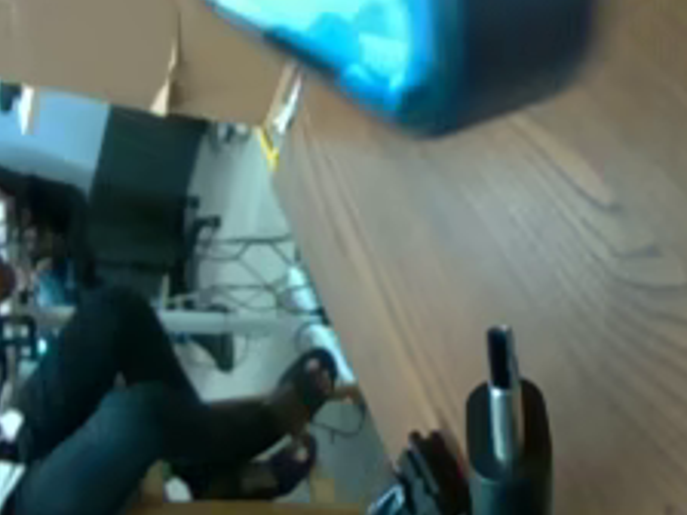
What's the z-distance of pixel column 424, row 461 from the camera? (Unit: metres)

0.589 metres

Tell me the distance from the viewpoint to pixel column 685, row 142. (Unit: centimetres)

42.6 centimetres

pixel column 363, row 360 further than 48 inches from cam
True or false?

false

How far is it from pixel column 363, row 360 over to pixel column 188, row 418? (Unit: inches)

56.3 inches

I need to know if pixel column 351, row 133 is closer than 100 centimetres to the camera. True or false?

true

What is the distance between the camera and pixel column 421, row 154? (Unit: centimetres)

66.1 centimetres

